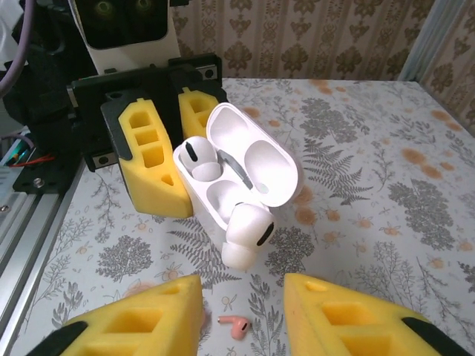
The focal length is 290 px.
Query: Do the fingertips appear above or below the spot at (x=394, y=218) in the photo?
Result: Below.
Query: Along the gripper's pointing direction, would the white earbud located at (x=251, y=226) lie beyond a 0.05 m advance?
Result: No.
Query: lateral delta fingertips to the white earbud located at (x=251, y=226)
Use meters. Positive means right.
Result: 0.003
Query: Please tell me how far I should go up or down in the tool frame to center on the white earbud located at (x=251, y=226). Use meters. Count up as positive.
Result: 0.009
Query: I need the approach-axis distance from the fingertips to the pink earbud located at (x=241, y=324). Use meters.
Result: 0.127
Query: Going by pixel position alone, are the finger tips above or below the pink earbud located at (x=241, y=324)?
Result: Above.
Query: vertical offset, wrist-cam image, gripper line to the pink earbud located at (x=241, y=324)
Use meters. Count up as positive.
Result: -0.180
